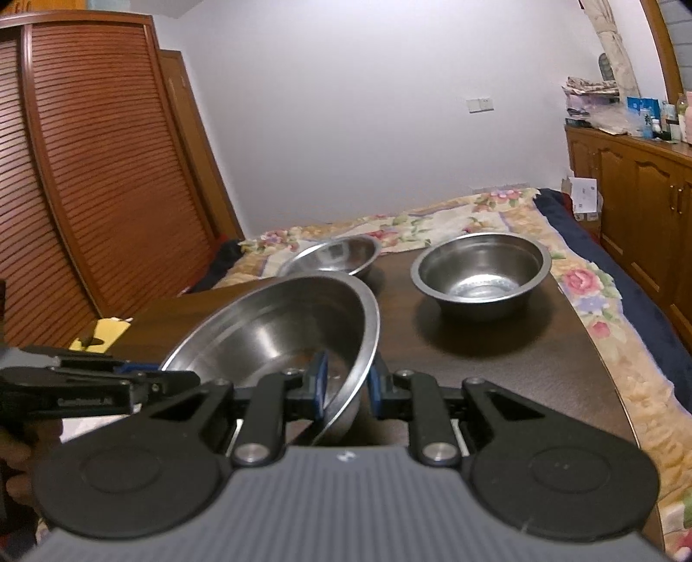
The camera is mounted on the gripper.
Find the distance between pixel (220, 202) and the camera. 7.5 feet
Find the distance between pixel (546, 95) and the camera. 5.1 feet
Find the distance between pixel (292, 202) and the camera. 7.7 feet
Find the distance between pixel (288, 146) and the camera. 7.0 feet
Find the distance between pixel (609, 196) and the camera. 4.2 feet
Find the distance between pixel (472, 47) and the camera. 5.0 feet
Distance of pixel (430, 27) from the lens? 5.0 feet
